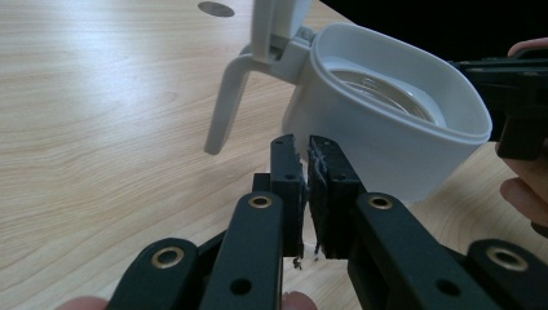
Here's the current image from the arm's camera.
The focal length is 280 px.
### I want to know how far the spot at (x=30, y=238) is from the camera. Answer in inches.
5.1 inches

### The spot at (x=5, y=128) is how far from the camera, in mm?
163 millimeters

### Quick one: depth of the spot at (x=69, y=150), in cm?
16.5 centimeters

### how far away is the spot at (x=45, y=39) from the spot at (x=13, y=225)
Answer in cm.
17.3 centimeters

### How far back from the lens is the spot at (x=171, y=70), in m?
0.249 meters

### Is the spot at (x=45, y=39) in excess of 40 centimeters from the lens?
no

